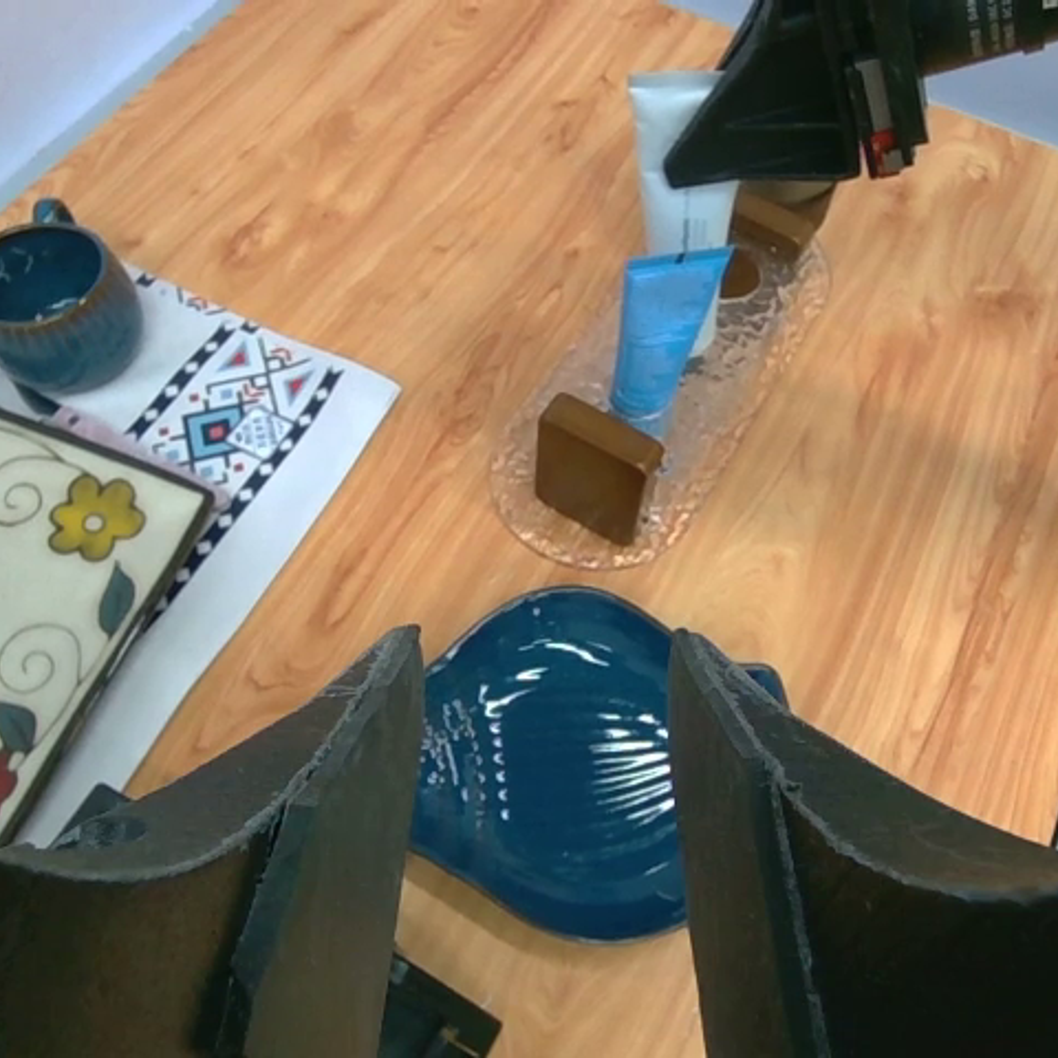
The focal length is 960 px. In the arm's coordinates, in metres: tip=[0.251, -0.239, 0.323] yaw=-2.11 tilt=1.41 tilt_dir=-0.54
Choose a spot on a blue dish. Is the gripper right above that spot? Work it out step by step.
Blue dish: pixel (545, 821)
Spot straight below the gripper: (551, 916)
Gap right in the picture ~ -0.003 m
Gap up in the picture ~ 0.042 m
Picture right, in the arm's axes = (cos(yaw), sin(yaw)) = (cos(-2.11), sin(-2.11)) = (-0.513, -0.858)
Picture up, in the arm's axes = (-sin(yaw), cos(yaw)) = (0.858, -0.513)
Move = gap right * picture right + gap up * picture up = -0.003 * (-0.513, -0.858) + 0.042 * (0.858, -0.513) = (0.038, -0.019) m
Goal = tip + move = (0.251, -0.239) + (0.038, -0.019) = (0.289, -0.258) m
Length of the move = sqrt(0.038**2 + (-0.019)**2) = 0.042 m
Lined up (within 0.02 m)? 0.042 >= 0.02, so no
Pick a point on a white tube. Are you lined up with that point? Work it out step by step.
White tube: pixel (688, 210)
Spot straight below the gripper: (551, 916)
Gap right in the picture ~ 0.059 m
Gap up in the picture ~ 0.266 m
Picture right, in the arm's axes = (cos(yaw), sin(yaw)) = (cos(-2.11), sin(-2.11)) = (-0.513, -0.858)
Picture up, in the arm's axes = (-sin(yaw), cos(yaw)) = (0.858, -0.513)
Move = gap right * picture right + gap up * picture up = 0.059 * (-0.513, -0.858) + 0.266 * (0.858, -0.513) = (0.198, -0.187) m
Goal = tip + move = (0.251, -0.239) + (0.198, -0.187) = (0.449, -0.426) m
Length of the move = sqrt(0.198**2 + (-0.187)**2) = 0.272 m
Lined up (within 0.02 m)? 0.272 >= 0.02, so no
